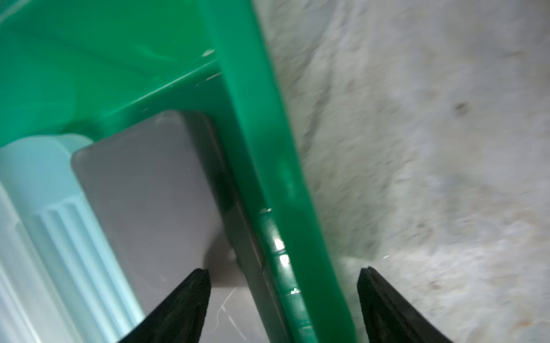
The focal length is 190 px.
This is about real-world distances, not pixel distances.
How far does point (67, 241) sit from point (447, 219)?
0.747ft

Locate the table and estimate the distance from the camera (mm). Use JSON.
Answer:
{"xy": [431, 148], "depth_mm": 94}

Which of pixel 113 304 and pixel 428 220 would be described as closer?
pixel 428 220

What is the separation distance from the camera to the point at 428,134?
0.306 ft

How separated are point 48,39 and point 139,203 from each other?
0.064 meters

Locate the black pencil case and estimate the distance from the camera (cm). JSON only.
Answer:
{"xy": [148, 193], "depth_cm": 8.4}

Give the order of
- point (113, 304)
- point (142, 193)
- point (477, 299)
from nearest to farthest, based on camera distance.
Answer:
1. point (142, 193)
2. point (477, 299)
3. point (113, 304)

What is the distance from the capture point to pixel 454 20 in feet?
0.274

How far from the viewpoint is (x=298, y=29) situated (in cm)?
9.2

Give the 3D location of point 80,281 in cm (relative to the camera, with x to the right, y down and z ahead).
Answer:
(-13.5, 7.1, 13.2)

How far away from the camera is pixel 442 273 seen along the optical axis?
0.346ft

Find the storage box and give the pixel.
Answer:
[267,148]

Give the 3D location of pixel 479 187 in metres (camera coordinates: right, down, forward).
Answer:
(0.101, 0.008, 0.095)

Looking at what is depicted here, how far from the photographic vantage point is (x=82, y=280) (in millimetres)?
132

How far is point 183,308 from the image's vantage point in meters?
0.073

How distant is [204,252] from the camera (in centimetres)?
8.8

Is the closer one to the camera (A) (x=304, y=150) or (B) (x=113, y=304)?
(A) (x=304, y=150)

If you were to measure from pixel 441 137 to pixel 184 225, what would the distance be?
12.7cm

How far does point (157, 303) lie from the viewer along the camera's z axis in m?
0.090

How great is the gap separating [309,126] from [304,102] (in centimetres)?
1.1
